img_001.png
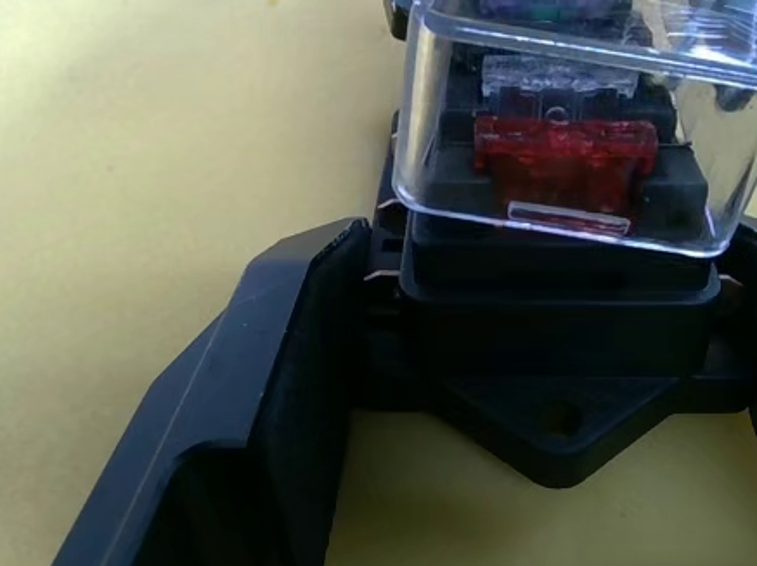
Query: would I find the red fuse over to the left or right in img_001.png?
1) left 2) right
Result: 2
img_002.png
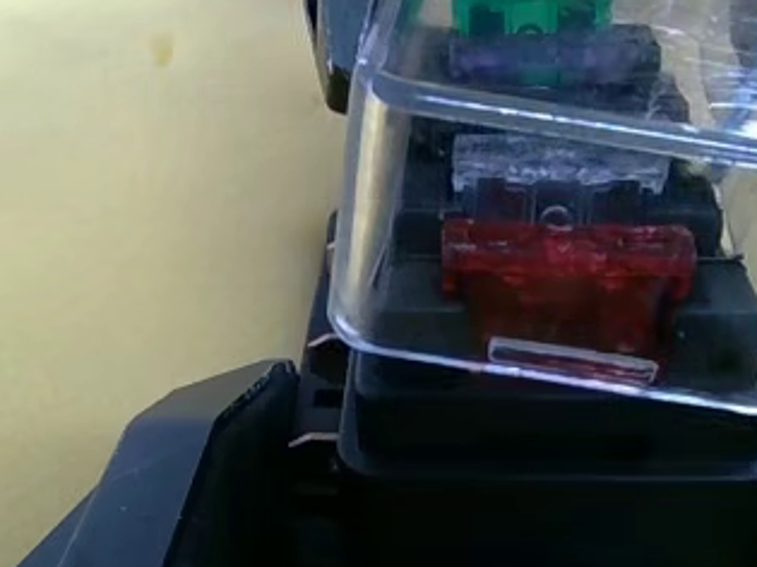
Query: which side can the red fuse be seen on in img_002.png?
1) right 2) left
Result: 1
